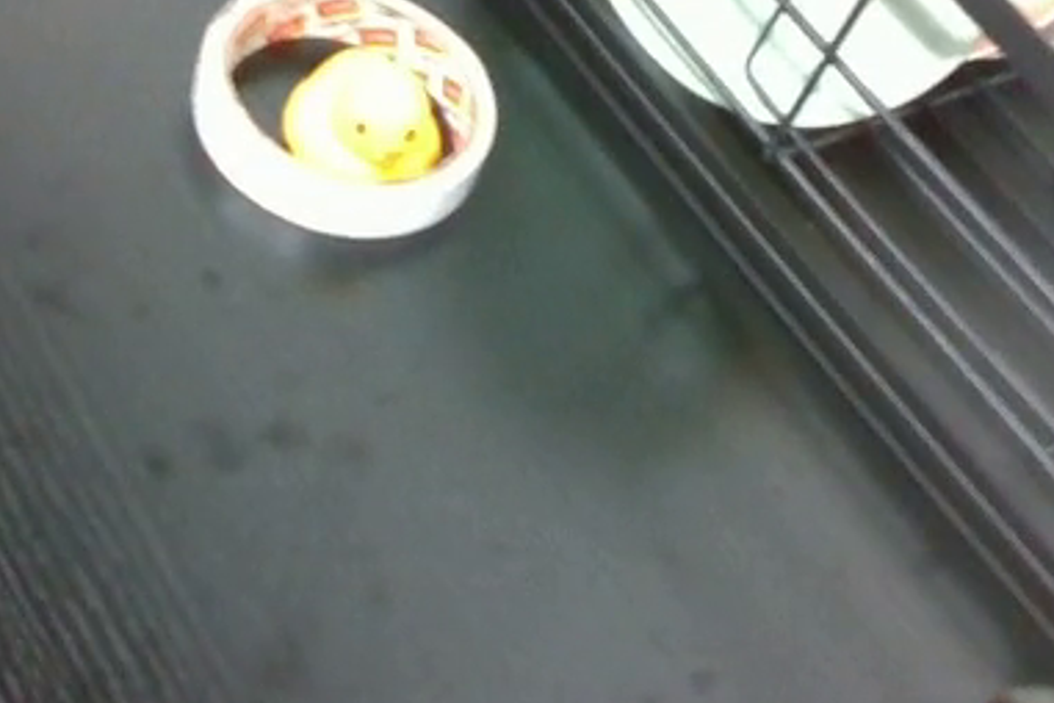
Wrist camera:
Is the duck small enough across to fit a 4 inches opening?
yes

Along the viewing direction, how far away is the tape roll? Answer in a sentence.
The tape roll sits 21.6 inches from the camera.

What is the depth value of the duck? Answer in a sentence.
The camera sees the duck at a depth of 20.1 inches.

